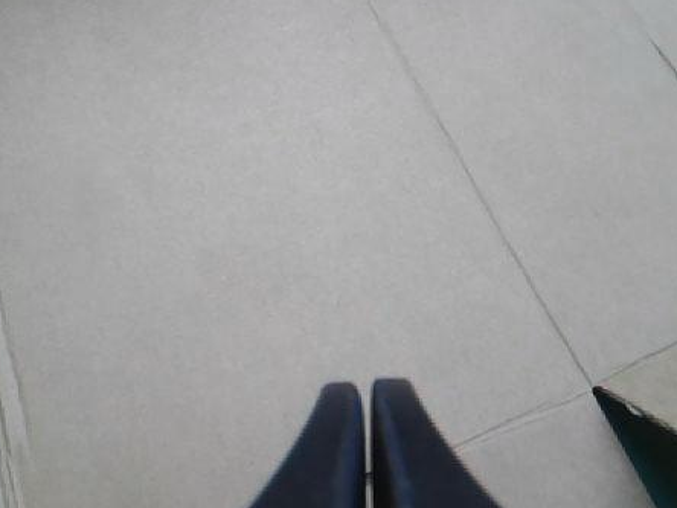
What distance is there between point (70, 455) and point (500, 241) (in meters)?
0.139

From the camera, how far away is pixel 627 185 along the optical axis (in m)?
0.249

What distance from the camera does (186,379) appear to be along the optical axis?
0.709 ft

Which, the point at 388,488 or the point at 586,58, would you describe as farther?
the point at 586,58

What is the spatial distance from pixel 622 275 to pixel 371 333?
81mm

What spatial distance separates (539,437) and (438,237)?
0.220 ft

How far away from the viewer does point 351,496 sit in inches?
3.34

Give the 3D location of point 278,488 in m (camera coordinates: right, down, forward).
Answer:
(-0.007, 0.027, 0.086)

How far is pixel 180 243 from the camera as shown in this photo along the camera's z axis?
0.235 metres

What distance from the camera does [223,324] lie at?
22.4cm

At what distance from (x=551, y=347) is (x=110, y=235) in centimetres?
13.8

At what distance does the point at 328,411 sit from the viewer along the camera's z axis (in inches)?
4.13

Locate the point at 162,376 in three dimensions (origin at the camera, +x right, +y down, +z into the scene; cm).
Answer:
(-5.0, 3.5, 21.7)

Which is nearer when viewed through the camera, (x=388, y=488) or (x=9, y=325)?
(x=388, y=488)

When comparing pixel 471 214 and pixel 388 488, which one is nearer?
pixel 388 488

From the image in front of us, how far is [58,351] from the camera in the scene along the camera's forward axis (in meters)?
0.219

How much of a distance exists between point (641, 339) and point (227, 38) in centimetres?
17.2

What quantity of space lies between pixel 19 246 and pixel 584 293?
0.568 ft

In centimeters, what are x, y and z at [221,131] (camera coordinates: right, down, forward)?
(-3.9, -4.1, 25.3)

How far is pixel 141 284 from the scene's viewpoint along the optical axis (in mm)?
228

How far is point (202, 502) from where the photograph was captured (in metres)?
0.202
